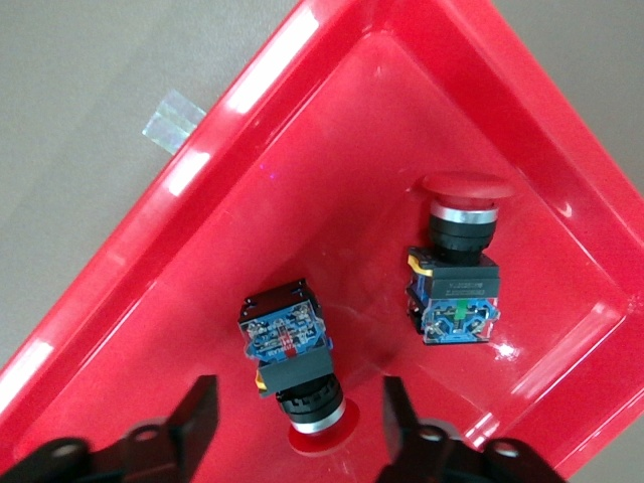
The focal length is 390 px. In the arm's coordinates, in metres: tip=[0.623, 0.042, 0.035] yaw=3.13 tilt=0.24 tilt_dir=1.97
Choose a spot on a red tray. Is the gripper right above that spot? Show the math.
Red tray: pixel (367, 96)
Where the gripper would land: (299, 380)
Gap right in the image ≈ 0.037 m
Gap up in the image ≈ 0.119 m
Image right, in the arm's axes = (cos(yaw), sin(yaw)) = (cos(3.13), sin(3.13)) = (-1.000, 0.012)
Image up, in the arm's axes = (-sin(yaw), cos(yaw)) = (-0.012, -1.000)
Move = gap right × image right + gap up × image up = 0.037 × (-1.000, 0.012) + 0.119 × (-0.012, -1.000) = (-0.038, -0.119) m
Goal = tip + move = (0.623, 0.042) + (-0.038, -0.119) = (0.585, -0.077) m
Length of the move = √((-0.038)² + (-0.119)²) = 0.125 m
Lined up (within 0.02 m)? 0.125 ≥ 0.02, so no
